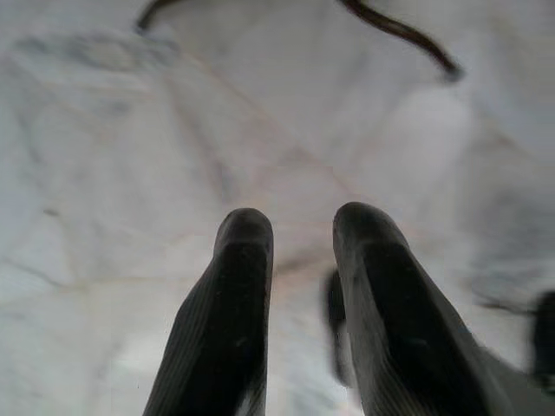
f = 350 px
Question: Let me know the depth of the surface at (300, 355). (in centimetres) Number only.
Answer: 62.5

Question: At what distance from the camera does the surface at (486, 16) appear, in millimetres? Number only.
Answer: 728

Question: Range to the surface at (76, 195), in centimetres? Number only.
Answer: 77.2

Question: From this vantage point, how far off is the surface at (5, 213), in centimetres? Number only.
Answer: 79.0

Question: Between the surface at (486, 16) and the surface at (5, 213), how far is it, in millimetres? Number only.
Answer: 1132

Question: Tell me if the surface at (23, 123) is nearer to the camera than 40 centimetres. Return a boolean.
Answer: False

